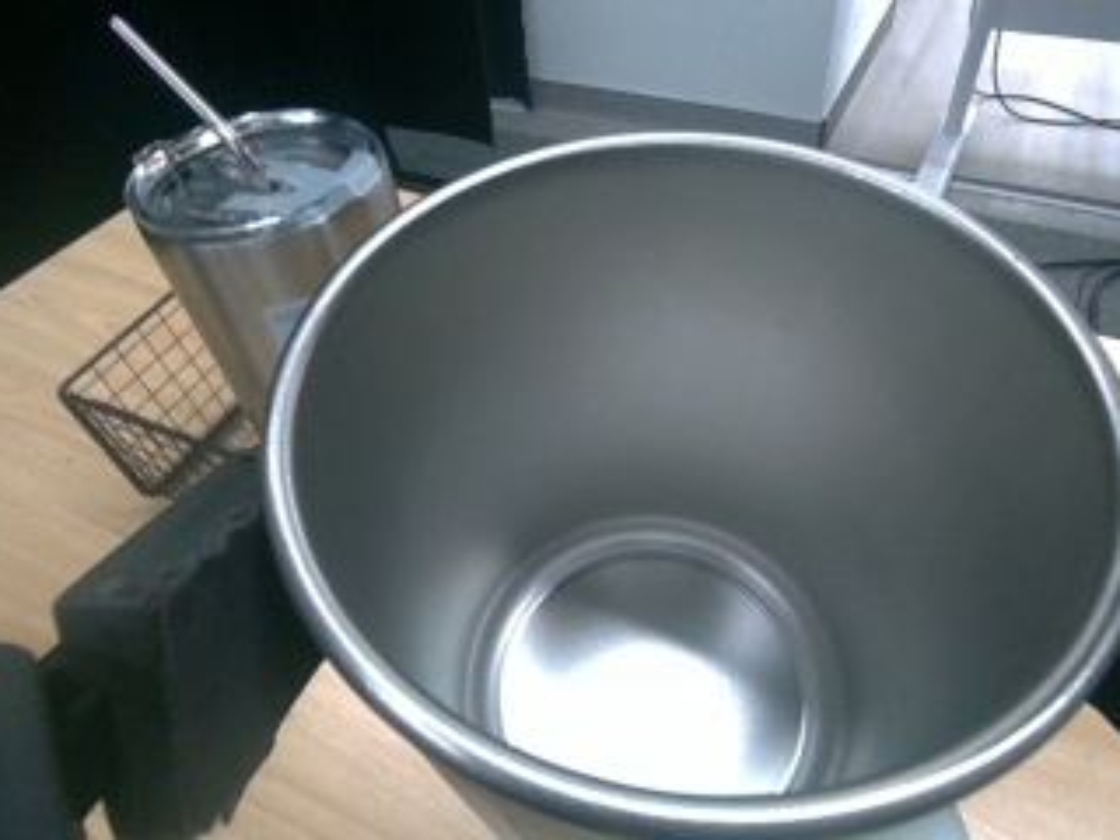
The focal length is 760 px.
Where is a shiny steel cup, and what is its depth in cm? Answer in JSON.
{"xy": [250, 246], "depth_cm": 24.2}
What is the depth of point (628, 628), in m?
0.120
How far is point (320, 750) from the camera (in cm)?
29.1
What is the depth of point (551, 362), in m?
0.107
